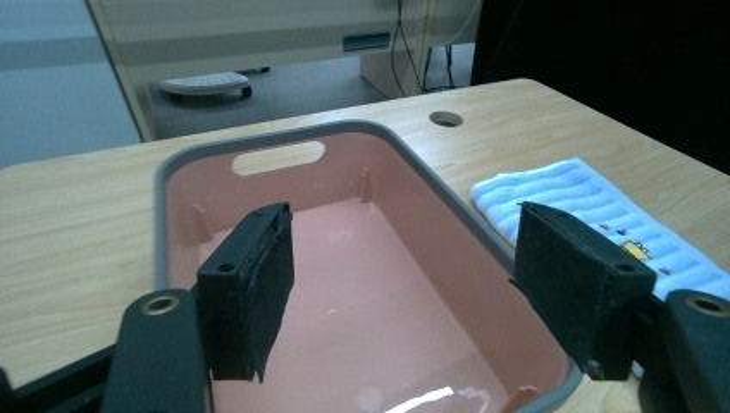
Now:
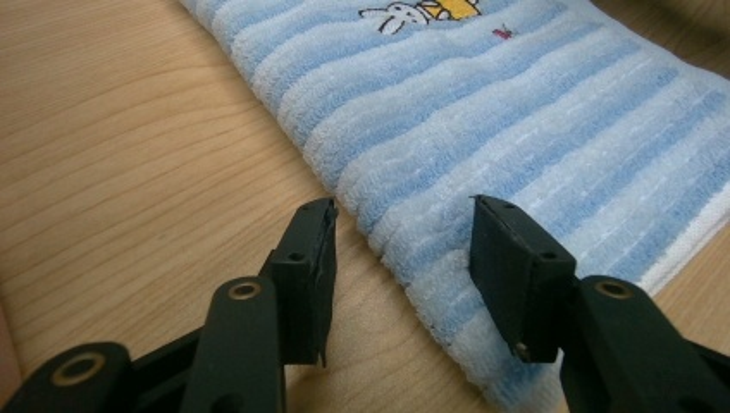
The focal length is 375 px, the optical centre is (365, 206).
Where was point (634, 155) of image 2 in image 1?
out of view
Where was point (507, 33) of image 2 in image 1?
[666, 273]
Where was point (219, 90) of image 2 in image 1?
hidden
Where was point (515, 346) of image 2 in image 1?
on the gripper
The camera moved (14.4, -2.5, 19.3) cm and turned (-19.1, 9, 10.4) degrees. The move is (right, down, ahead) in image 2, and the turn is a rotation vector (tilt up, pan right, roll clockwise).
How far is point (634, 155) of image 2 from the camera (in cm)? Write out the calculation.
In image 1: out of view, so can't triangulate
Depth by eye: about 13.0 cm
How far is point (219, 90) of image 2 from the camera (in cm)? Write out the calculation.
In image 1: hidden, so can't triangulate
Depth by eye: about 14.9 cm
